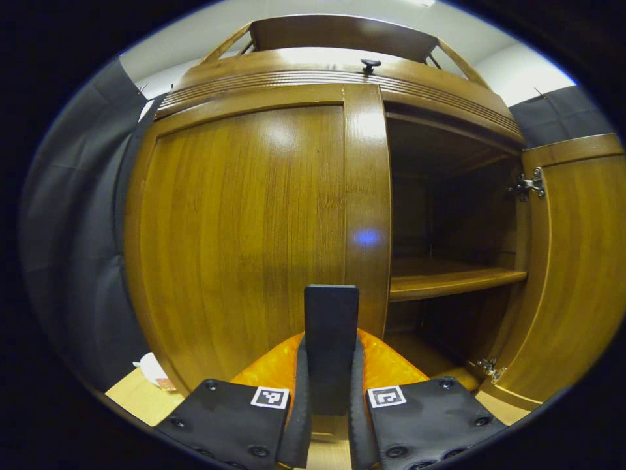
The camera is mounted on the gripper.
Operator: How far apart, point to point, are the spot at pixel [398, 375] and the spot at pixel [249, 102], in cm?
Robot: About 25.9 centimeters
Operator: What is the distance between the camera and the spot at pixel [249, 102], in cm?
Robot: About 15.8 centimeters
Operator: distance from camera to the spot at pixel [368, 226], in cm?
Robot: About 14.8 centimeters
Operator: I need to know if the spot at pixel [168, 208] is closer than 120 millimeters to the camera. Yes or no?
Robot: No
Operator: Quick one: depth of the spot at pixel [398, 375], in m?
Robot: About 0.071 meters
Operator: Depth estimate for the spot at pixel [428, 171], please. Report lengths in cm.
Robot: About 41.4 centimeters
